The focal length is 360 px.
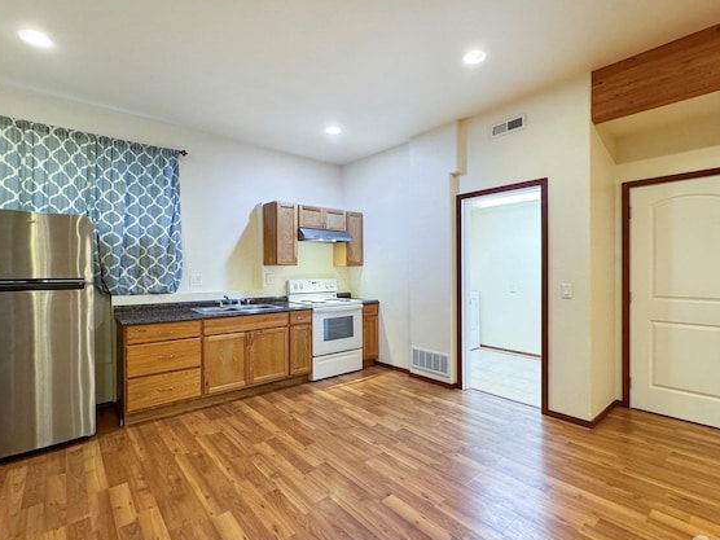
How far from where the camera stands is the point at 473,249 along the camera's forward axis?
5933mm

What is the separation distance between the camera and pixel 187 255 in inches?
162

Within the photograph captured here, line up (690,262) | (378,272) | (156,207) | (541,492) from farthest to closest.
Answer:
(378,272), (156,207), (690,262), (541,492)

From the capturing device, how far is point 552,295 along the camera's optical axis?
3.12 metres

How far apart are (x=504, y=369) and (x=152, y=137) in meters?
4.97

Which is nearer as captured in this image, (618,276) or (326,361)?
(618,276)

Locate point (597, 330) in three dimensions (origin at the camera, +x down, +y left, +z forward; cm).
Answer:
(52, -207, 299)

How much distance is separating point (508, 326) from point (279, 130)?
4.34m

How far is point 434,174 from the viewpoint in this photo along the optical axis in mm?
4049

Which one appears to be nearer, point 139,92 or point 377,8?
point 377,8

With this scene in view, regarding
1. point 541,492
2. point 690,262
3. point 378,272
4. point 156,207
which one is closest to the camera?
point 541,492

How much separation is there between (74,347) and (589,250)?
423 centimetres

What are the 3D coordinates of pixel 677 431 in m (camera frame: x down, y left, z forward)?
(1.30, -2.57, 2.77)

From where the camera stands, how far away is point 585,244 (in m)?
2.88

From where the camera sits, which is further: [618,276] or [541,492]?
[618,276]

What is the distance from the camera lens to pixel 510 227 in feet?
17.8

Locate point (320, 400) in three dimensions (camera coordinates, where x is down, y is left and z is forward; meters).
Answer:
(1.33, 0.39, 3.72)

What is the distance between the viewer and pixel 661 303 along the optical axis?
9.99 ft

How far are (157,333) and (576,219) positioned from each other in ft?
12.5

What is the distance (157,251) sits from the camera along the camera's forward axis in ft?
12.4

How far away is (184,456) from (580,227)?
358cm

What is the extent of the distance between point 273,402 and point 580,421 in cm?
284

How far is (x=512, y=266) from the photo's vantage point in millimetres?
5444
